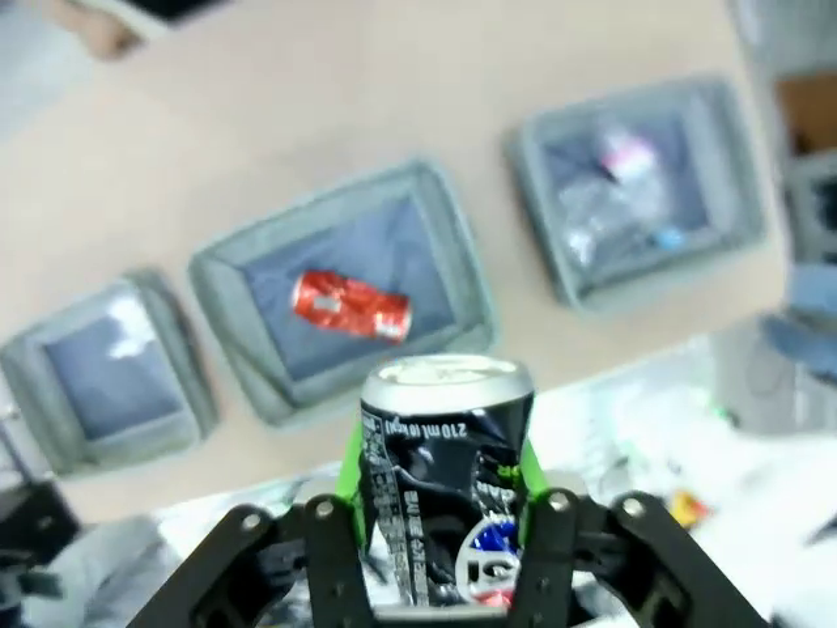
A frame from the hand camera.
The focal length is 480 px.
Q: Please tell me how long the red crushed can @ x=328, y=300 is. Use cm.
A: Somewhere around 12.6 cm.
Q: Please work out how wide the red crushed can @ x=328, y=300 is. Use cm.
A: I'd estimate 5.8 cm.
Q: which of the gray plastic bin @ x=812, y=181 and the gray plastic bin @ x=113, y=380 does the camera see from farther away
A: I think the gray plastic bin @ x=812, y=181.
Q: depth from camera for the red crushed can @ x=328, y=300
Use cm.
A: Close to 50.3 cm.
